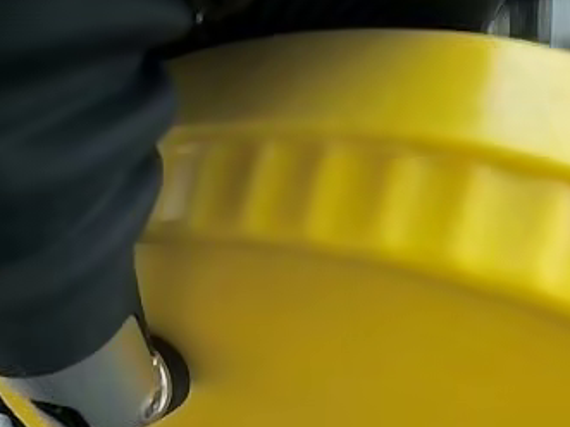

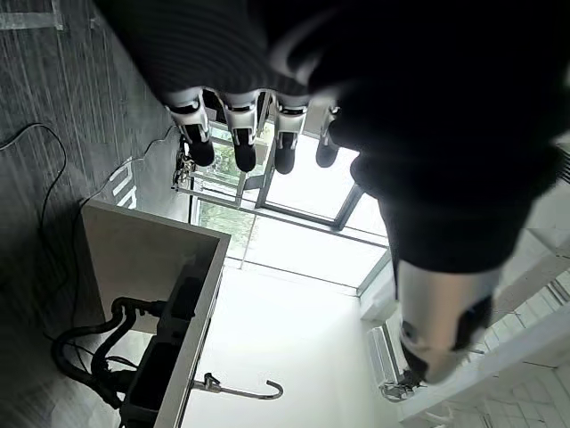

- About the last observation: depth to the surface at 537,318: 225.0 cm.
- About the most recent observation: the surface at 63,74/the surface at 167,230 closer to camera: The surface at 63,74.
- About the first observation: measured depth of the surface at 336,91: 7.7 cm.
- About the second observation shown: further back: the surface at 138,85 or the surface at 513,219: The surface at 138,85.
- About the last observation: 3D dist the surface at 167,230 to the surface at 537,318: 287.6 cm.
